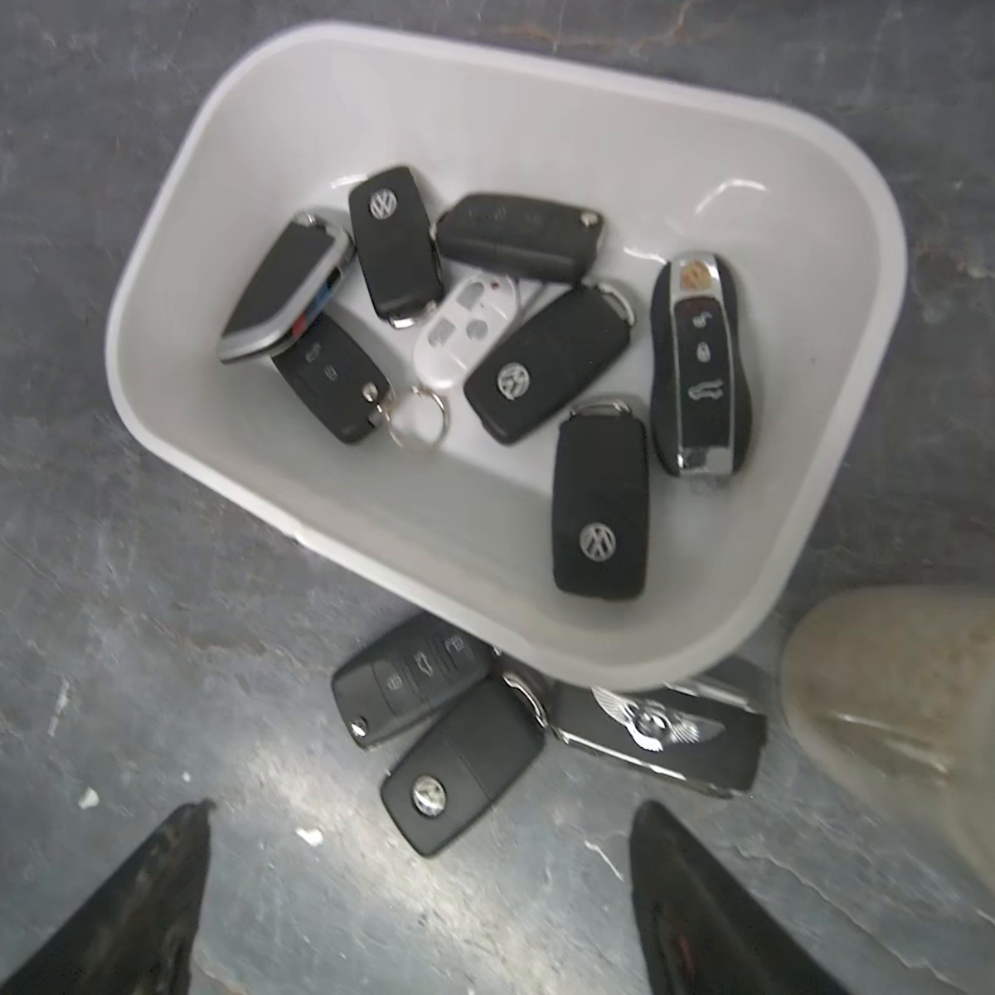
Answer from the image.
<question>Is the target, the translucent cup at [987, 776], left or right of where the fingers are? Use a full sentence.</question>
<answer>To center on the translucent cup at [987, 776], the arm must translate right.</answer>
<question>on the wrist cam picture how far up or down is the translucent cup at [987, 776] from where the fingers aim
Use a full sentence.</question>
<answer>Seen from the wrist camera, the translucent cup at [987, 776] sits off the gripper axis vertically, at 0.5 in up.</answer>
